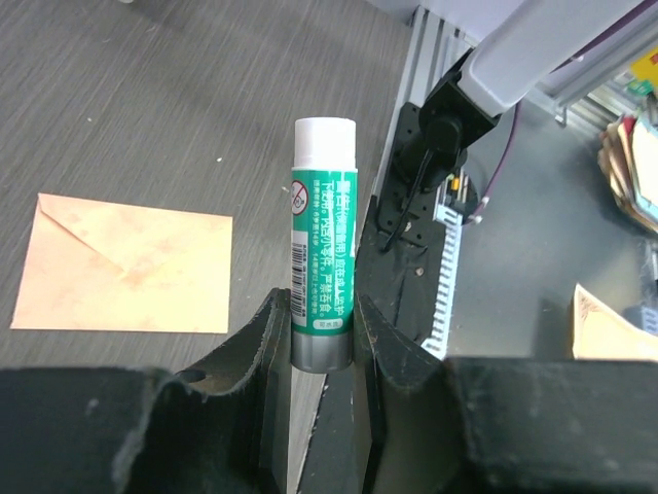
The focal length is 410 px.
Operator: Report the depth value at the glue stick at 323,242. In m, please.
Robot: It's 0.113 m away.
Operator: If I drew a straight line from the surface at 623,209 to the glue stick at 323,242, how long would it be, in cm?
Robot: I get 72.3 cm.
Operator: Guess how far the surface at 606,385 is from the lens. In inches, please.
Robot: Roughly 1.3 in.
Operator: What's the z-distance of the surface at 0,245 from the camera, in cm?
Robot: Somewhere near 31.2 cm.
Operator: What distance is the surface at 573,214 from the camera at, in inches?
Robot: Maybe 24.0 in.
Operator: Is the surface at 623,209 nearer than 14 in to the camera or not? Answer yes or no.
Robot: No.
